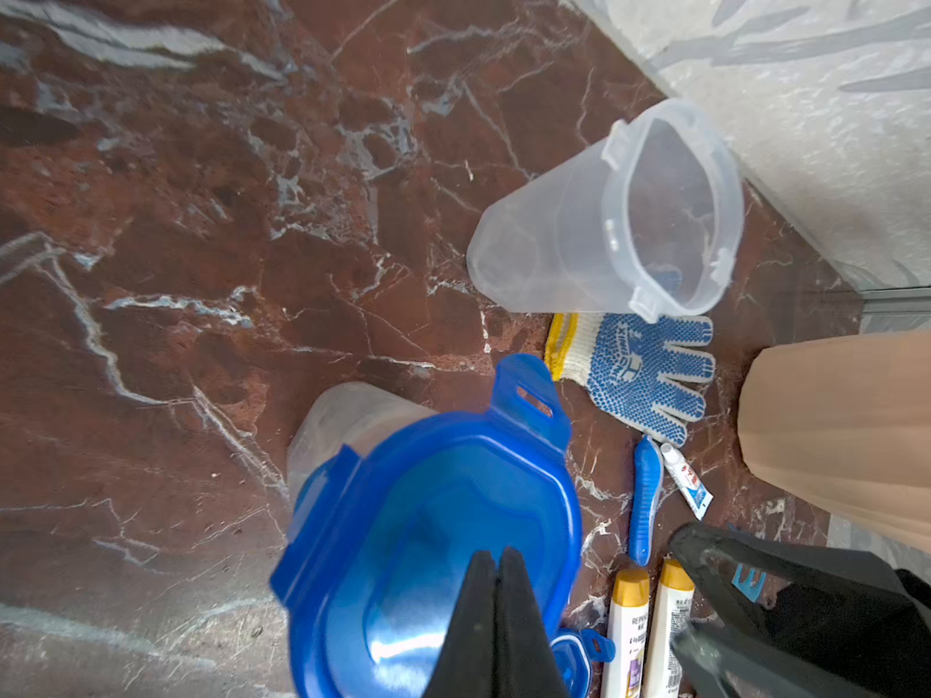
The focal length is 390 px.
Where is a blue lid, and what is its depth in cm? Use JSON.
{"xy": [379, 540], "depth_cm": 9.3}
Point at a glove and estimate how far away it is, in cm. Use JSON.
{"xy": [632, 360], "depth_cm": 33.8}
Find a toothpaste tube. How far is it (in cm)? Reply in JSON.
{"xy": [682, 474], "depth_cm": 37.7}
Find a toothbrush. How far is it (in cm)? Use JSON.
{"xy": [647, 459], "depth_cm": 35.2}
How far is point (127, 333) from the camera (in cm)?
17.8
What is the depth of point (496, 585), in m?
0.082
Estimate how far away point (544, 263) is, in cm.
19.4
